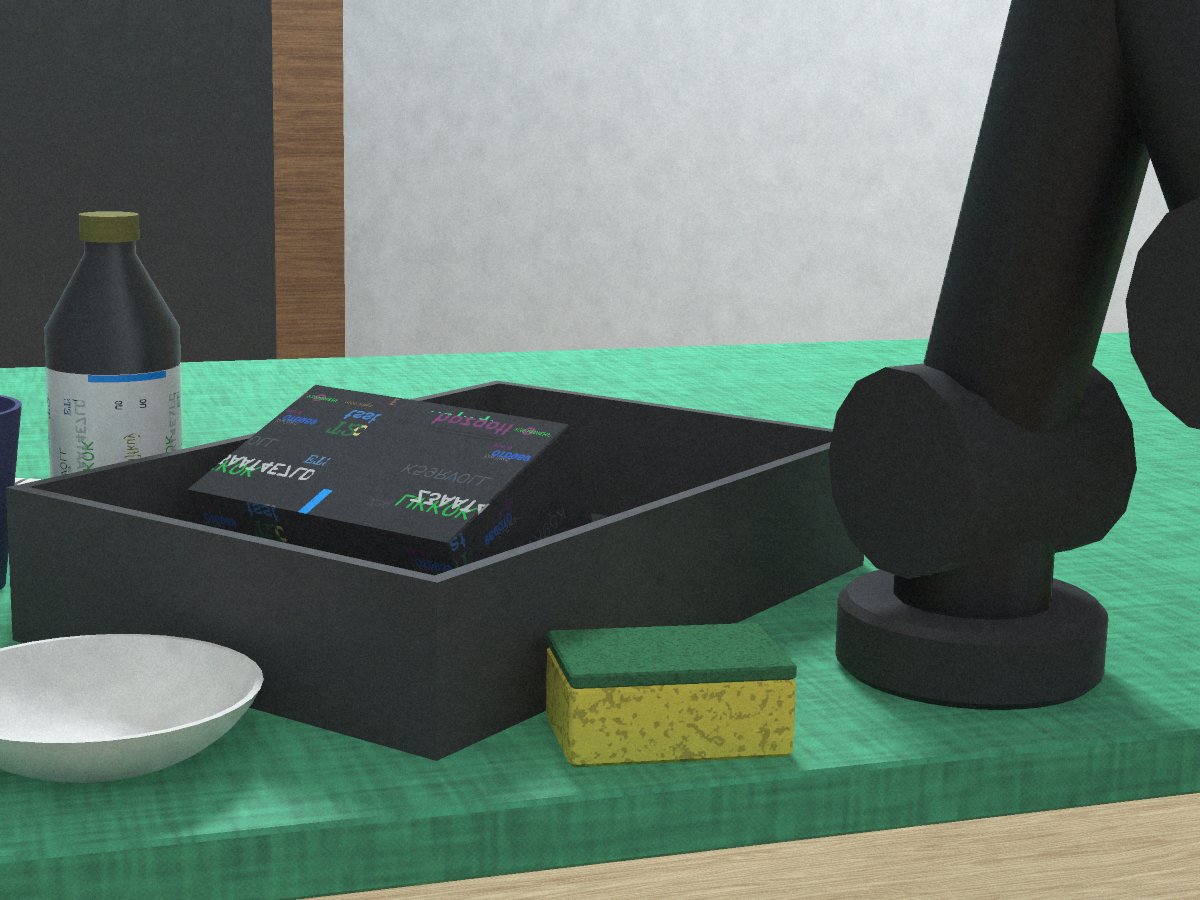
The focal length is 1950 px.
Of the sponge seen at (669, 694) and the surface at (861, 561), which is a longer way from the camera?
The surface at (861, 561)

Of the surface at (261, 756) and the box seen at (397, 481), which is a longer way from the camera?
The box seen at (397, 481)

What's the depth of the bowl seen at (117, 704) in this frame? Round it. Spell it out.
Eighty-three centimetres

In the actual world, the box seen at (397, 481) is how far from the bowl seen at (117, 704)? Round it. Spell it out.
Seventeen centimetres

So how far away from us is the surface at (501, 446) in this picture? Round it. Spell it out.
Ninety-three centimetres

